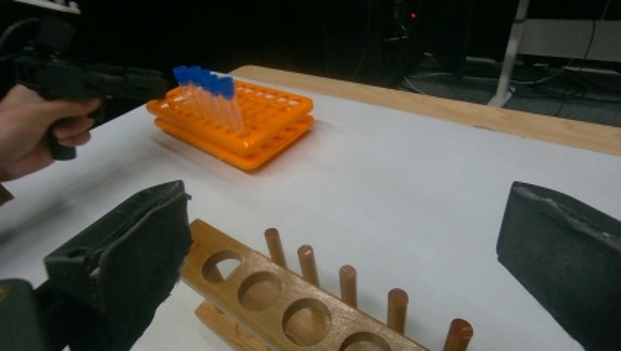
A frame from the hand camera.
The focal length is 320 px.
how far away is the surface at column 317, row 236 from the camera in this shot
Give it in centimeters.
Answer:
Around 29.6 centimeters
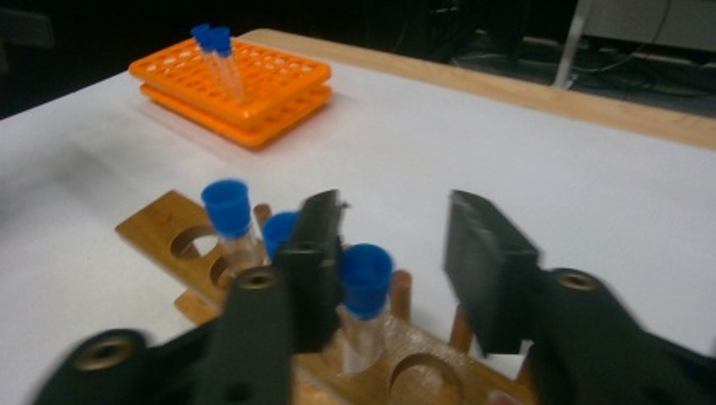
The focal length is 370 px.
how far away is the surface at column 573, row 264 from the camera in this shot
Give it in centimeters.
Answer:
Around 24.3 centimeters
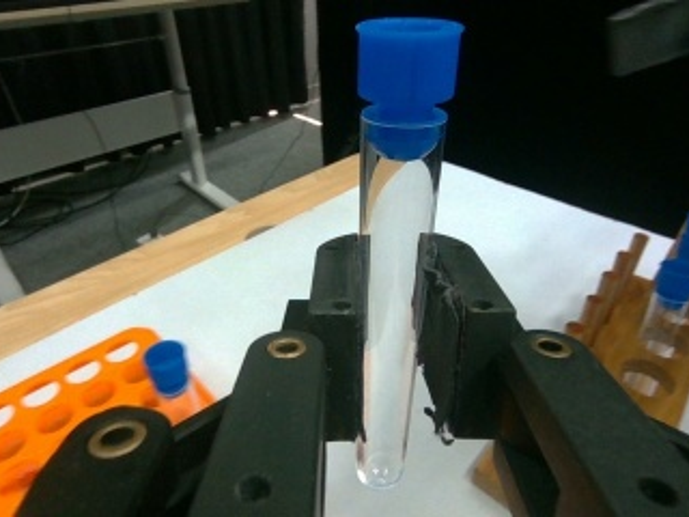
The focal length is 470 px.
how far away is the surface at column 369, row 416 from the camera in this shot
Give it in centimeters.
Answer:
Around 9.6 centimeters
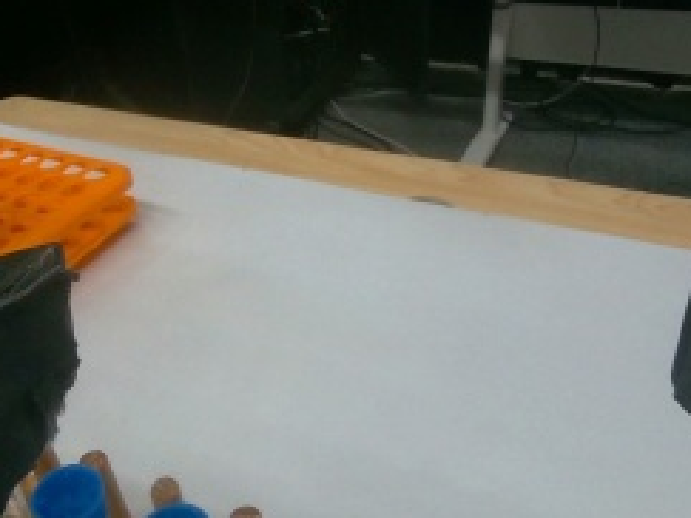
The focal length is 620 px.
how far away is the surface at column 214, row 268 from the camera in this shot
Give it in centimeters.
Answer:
Around 40.6 centimeters
